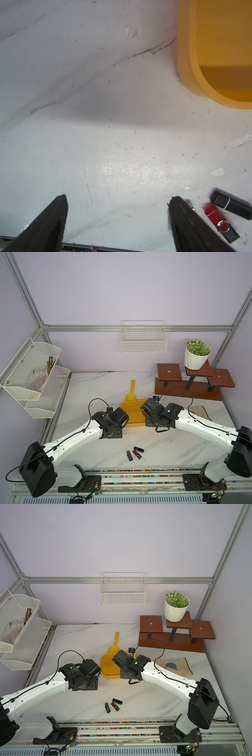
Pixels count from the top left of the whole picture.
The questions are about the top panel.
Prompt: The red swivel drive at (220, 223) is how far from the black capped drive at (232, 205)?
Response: 2.8 centimeters

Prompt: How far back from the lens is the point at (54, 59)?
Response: 17.9 centimeters

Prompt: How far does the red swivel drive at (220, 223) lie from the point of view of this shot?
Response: 19.5 centimeters

